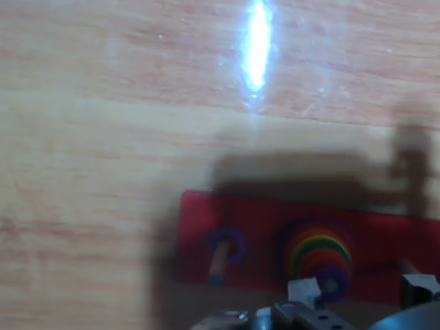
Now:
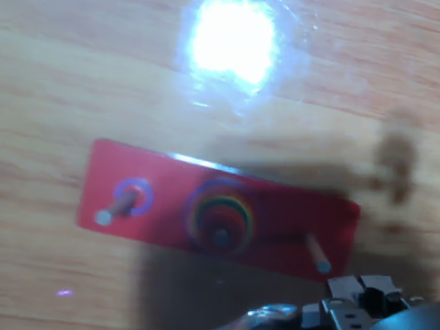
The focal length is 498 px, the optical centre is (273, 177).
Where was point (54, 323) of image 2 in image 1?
out of view
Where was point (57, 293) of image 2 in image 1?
out of view
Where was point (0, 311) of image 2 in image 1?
out of view
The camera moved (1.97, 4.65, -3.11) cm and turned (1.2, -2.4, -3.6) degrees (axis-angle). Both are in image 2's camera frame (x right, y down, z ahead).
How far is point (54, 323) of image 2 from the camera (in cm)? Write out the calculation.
Match in image 1: out of view, so can't triangulate
Depth by eye ~ 38.1 cm
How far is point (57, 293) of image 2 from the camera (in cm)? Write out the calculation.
Match in image 1: out of view, so can't triangulate
Depth by eye ~ 37.8 cm
